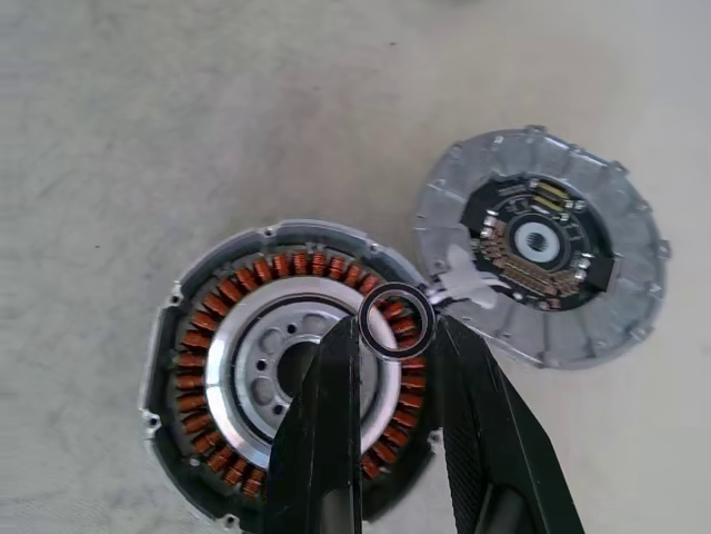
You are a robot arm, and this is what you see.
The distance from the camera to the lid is 6.1 inches.
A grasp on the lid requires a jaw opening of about 3.5 inches.
